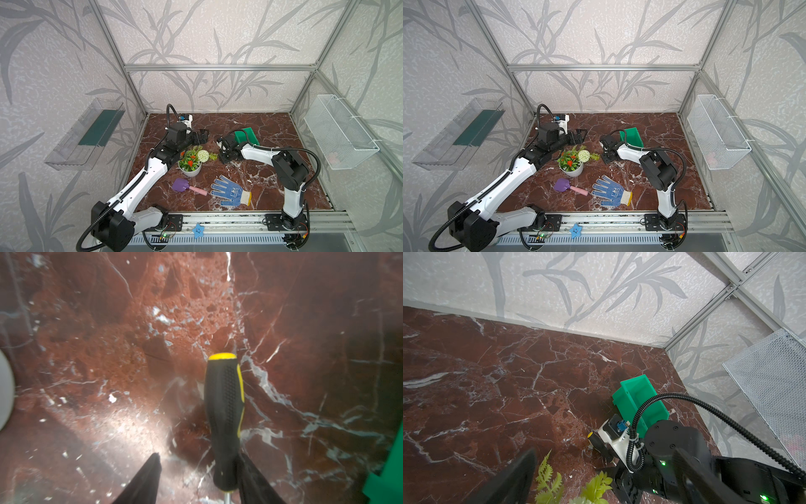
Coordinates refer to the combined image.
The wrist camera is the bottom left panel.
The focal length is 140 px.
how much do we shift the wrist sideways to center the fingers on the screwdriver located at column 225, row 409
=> right: 1.8 cm
